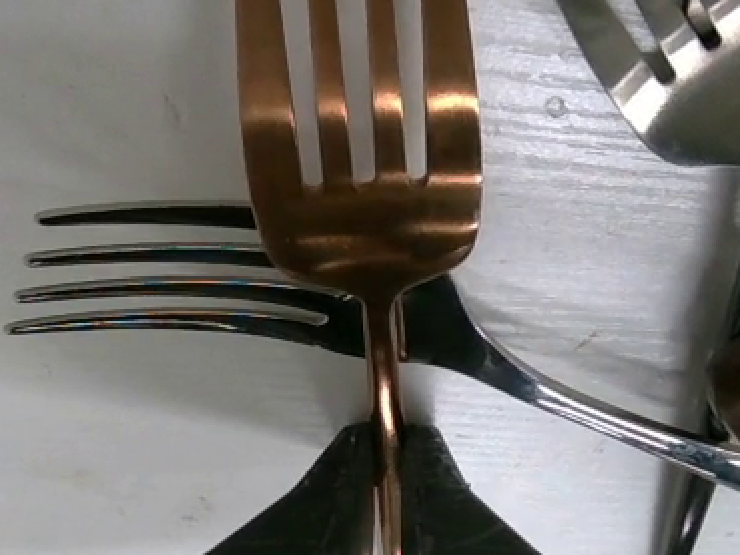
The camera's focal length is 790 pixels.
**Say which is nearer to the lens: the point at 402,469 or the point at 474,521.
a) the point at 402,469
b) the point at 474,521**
b)

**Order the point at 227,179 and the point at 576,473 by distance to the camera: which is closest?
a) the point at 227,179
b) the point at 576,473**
a)

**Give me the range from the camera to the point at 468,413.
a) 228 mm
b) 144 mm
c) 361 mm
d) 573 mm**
b)

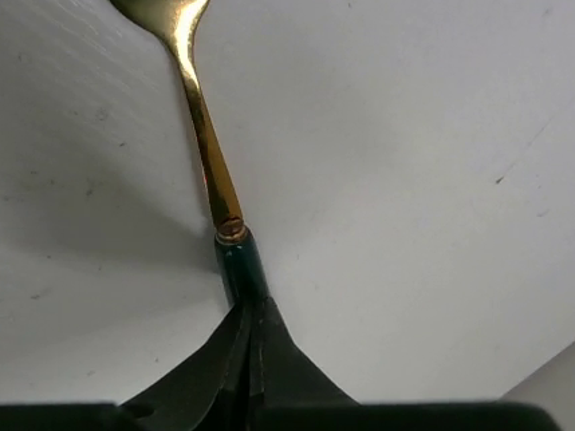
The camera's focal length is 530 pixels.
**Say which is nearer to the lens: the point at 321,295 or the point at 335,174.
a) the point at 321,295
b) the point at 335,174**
b)

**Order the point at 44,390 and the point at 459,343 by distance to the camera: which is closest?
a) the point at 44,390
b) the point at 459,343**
a)

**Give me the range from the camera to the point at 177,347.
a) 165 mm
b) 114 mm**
a)

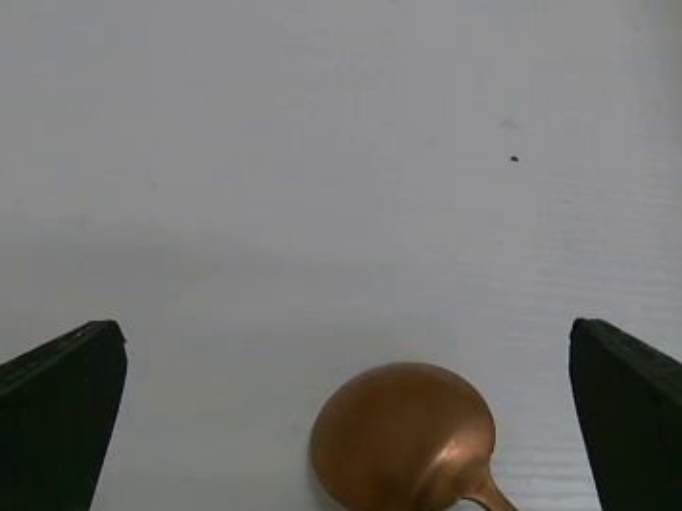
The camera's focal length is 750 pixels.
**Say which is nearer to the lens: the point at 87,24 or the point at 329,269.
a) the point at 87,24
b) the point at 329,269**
b)

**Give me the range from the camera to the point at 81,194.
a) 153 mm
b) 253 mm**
b)

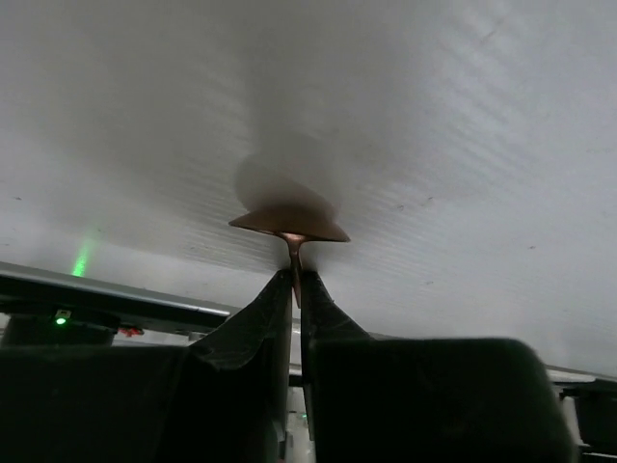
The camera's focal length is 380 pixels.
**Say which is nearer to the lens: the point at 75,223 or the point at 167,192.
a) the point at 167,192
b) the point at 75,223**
a)

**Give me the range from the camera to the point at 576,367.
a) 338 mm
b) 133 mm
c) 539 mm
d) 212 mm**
a)

